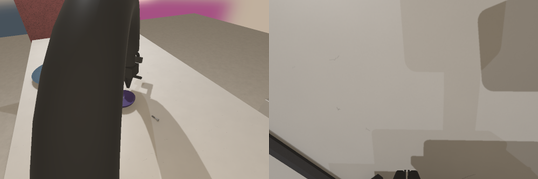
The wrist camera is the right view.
The left/right gap between the gripper fingers and the hex key measures 5 cm to the left.
The approach depth from the fingertips to the hex key is about 1 cm.
